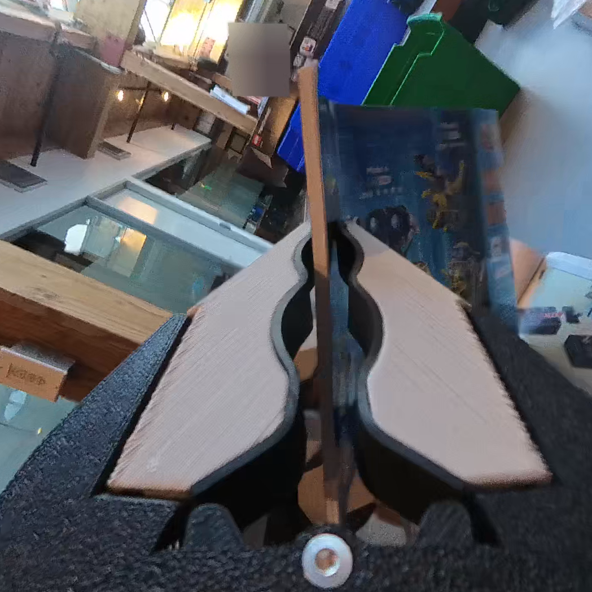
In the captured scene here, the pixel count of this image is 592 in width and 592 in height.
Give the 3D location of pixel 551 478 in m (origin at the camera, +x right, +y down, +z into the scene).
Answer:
(0.037, 0.026, 0.064)

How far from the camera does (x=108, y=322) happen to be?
0.92 metres

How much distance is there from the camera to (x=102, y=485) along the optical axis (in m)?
0.07

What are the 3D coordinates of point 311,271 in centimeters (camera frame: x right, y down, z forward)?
(0.5, -0.7, 11.9)

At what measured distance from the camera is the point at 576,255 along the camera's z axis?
243mm

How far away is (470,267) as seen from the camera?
19.8cm

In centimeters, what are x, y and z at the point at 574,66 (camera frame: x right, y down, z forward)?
(22.0, -18.1, 33.0)

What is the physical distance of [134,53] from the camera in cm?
500.3

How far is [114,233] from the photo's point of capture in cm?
462.8

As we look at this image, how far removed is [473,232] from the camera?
20.0 cm

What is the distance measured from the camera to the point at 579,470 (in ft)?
0.21

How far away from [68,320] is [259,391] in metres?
0.90

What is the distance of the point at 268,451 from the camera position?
2.75 inches
